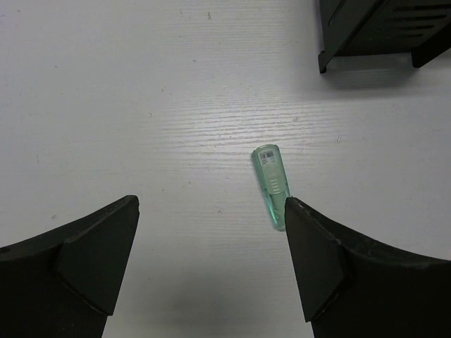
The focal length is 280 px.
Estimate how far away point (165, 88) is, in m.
0.292
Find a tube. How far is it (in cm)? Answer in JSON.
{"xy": [271, 184], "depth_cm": 26.8}
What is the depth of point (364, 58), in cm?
29.0
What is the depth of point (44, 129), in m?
0.291
